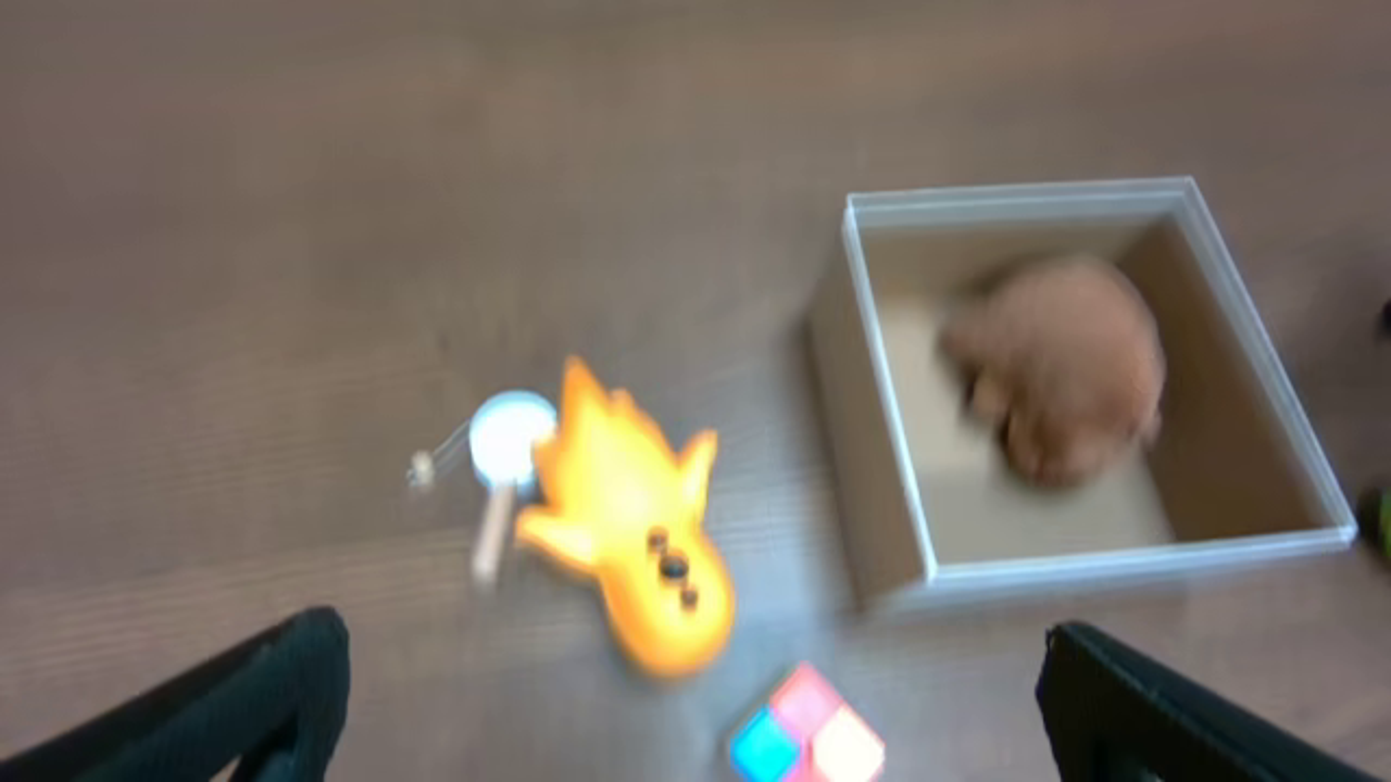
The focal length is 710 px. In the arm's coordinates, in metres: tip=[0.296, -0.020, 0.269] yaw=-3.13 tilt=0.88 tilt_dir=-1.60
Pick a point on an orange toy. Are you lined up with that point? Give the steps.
Orange toy: at (633, 524)
Where the gripper would land if lowered straight down: (666, 689)
Gap right in the picture ≈ -0.017 m
Gap up in the picture ≈ 0.068 m
Picture right, in the arm's axes = (cos(yaw), sin(yaw)) = (cos(-3.13), sin(-3.13)) = (-1.000, -0.012)
Picture up, in the arm's axes = (-sin(yaw), cos(yaw)) = (0.012, -1.000)
Move = gap right · picture right + gap up · picture up = -0.017 · (-1.000, -0.012) + 0.068 · (0.012, -1.000) = (0.018, -0.068) m
New position = tip + move = (0.296, -0.020) + (0.018, -0.068) = (0.314, -0.088) m
Distance to move = √(0.018² + (-0.068)²) = 0.070 m
Lined up (within 0.02 m)? 0.070 ≥ 0.02, so no
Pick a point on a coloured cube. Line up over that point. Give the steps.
Coloured cube: at (803, 730)
Where the gripper would land if lowered straight down: (666, 689)
Gap right in the picture ≈ 0.059 m
Gap up in the picture ≈ -0.018 m
Picture right, in the arm's axes = (cos(yaw), sin(yaw)) = (cos(-3.13), sin(-3.13)) = (-1.000, -0.012)
Picture up, in the arm's axes = (-sin(yaw), cos(yaw)) = (0.012, -1.000)
Move = gap right · picture right + gap up · picture up = 0.059 · (-1.000, -0.012) + (-0.018) · (0.012, -1.000) = (-0.059, 0.017) m
New position = tip + move = (0.296, -0.020) + (-0.059, 0.017) = (0.237, -0.003) m
Distance to move = √((-0.059)² + 0.017²) = 0.061 m
Lined up already (within 0.02 m)? 0.061 ≥ 0.02, so no
